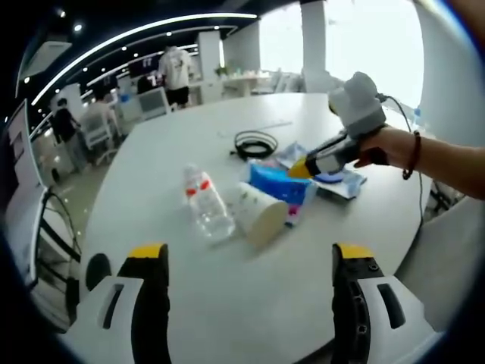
Measured side to side, is the paper cup at (260, 214) larger than 3.7cm? -> yes
Find the depth of the paper cup at (260, 214). [centimetres] Number only. -> 19.6
